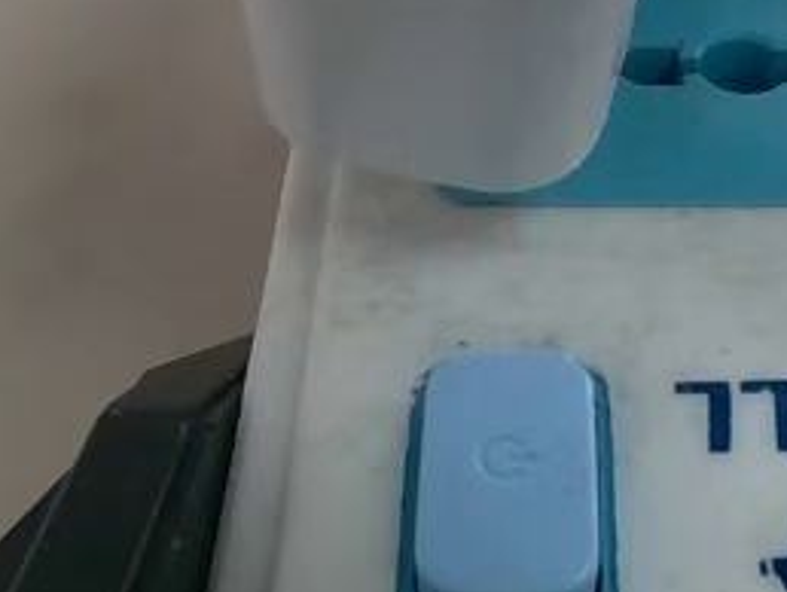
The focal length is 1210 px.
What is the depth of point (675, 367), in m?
0.08
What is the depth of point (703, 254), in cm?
8.7
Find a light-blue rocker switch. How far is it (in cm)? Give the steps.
Location: (504, 501)
Edges: (404, 500), (614, 500)
Size in pixels = 614 - 404 = 210 px
True size: about 1.3 cm
Depth = focal length * true size / size in pixels = 1210 * 1.3 / 210 = 7.5 cm
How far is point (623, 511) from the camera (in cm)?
7.5
